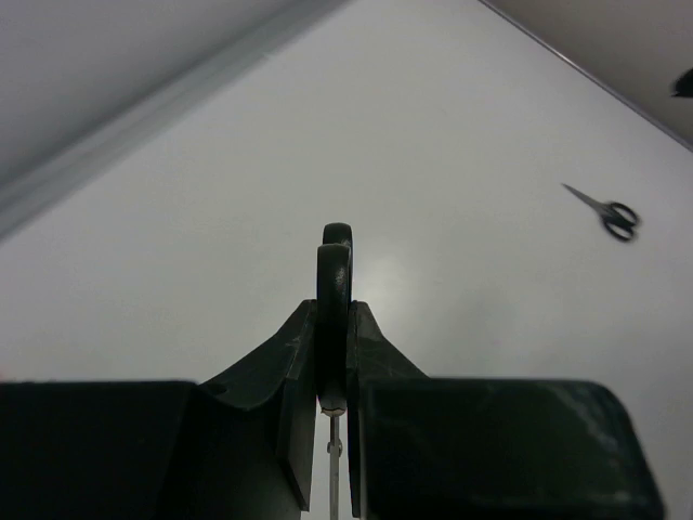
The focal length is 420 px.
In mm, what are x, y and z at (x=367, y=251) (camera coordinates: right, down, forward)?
(20, -15, 462)

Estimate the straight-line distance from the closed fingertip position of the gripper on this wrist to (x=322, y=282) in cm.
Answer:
2.8

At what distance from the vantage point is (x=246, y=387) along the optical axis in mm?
76

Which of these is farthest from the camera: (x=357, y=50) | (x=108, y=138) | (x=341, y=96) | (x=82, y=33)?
(x=357, y=50)

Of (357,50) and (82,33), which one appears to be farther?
(357,50)

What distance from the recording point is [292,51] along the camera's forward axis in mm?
555

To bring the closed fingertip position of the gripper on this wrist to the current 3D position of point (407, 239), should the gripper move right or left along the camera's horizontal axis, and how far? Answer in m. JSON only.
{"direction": "right", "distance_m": 0.072}

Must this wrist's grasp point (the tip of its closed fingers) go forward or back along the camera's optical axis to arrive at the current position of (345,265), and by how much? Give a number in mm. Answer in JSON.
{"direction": "back", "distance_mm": 24}

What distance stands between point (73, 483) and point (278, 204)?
0.441 metres

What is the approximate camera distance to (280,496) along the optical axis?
7.5 centimetres

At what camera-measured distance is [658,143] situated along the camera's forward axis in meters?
0.661

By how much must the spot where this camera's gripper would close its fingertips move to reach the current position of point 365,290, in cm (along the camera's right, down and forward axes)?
(2.3, 1.0, 29.4)

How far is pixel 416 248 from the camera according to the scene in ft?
1.571

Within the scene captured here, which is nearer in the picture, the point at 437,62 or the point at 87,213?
the point at 87,213

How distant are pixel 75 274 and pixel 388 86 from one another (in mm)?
437

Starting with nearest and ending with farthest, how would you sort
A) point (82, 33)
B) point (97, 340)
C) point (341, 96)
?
1. point (97, 340)
2. point (82, 33)
3. point (341, 96)

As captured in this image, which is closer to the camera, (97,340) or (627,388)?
(97,340)

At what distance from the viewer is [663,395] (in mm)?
478

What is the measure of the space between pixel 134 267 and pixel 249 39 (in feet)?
1.155

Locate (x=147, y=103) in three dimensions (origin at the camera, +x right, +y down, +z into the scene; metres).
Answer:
(-0.234, -0.188, 0.486)

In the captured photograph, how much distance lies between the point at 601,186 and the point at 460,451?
671 mm

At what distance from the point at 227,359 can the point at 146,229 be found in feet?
0.502

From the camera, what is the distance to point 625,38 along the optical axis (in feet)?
2.340

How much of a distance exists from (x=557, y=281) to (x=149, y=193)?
470 mm

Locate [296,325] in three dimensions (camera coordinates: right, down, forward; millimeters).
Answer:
(-15, 17, 118)

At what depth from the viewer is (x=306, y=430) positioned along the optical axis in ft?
0.331

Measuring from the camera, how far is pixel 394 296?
0.449 meters
